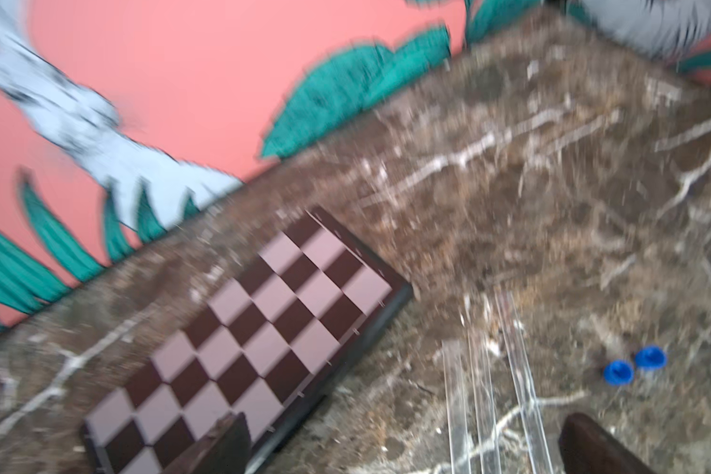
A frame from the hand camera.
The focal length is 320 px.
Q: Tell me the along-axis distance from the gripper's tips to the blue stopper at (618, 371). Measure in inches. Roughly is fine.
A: About 5 in, forward only.
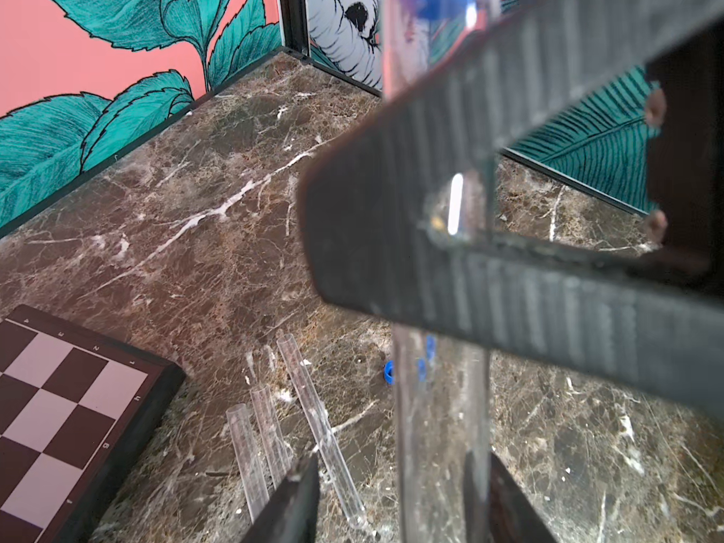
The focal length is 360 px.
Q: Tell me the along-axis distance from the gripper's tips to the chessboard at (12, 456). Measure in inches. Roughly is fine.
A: About 4 in, forward only.
